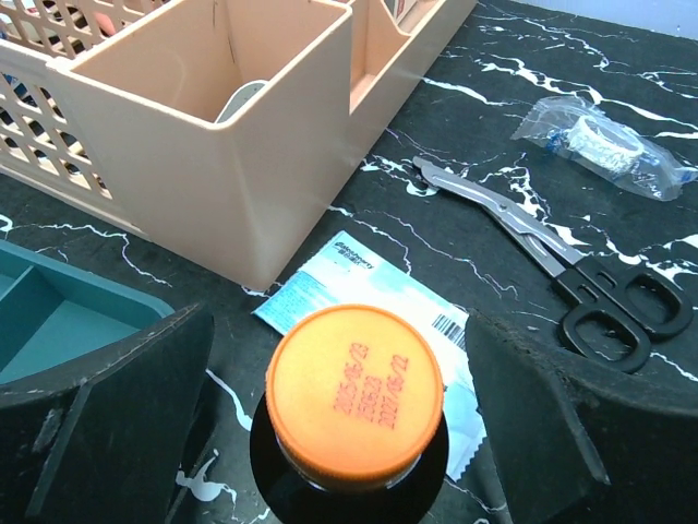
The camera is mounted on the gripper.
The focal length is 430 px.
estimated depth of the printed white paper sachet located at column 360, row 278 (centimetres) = 19.1
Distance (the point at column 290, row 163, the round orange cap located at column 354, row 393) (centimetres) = 11.5
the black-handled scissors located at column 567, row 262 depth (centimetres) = 19.7
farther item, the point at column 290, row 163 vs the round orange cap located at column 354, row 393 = point at column 290, row 163
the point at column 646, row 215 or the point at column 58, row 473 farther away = point at column 646, row 215
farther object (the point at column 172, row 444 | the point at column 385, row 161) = point at column 385, row 161
